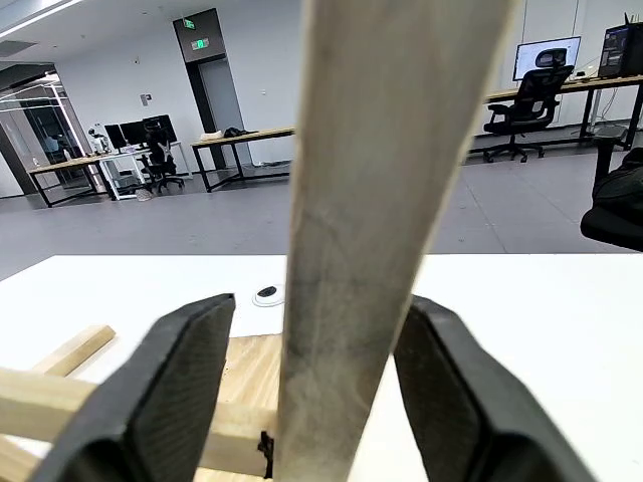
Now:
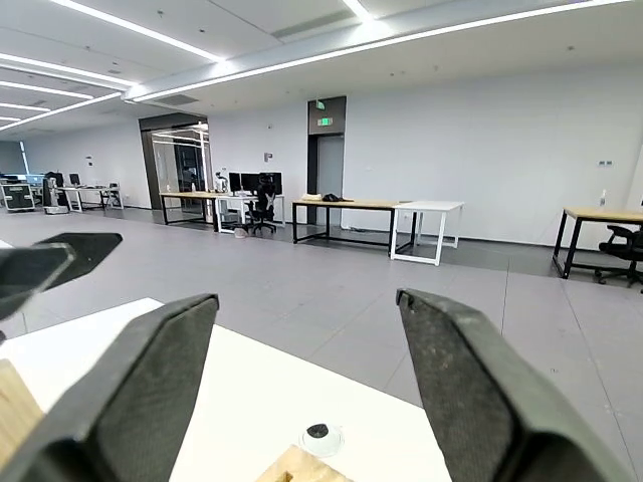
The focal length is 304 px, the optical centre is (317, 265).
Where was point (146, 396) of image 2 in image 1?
on the gripper
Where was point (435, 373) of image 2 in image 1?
on the gripper
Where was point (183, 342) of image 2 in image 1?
on the gripper
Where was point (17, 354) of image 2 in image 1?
out of view
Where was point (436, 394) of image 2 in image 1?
on the gripper
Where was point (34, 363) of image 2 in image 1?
out of view
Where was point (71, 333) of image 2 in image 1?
out of view
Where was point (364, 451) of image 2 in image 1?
hidden
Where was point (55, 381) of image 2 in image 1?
out of view
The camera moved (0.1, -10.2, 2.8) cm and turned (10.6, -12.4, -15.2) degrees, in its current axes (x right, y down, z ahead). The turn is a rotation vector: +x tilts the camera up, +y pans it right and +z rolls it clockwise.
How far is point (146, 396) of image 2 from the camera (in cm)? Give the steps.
Same point in image 1: it moves with the camera, so can't triangulate
Depth by eye ~ 6.3 cm
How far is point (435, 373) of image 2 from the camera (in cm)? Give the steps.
Same point in image 1: it moves with the camera, so can't triangulate
Depth by eye ~ 7.6 cm
